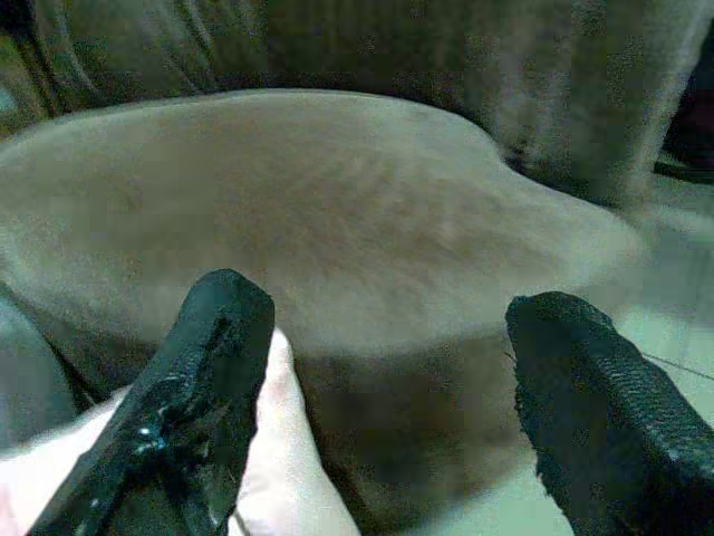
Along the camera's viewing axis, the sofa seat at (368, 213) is 0.333 m out.
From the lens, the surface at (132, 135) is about 0.483 m away.
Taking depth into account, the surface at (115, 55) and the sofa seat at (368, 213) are 0.570 m apart.
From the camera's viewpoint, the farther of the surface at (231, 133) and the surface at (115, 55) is the surface at (115, 55).
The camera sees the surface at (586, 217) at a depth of 0.351 m.
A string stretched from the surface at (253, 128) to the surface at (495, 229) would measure 0.277 m.
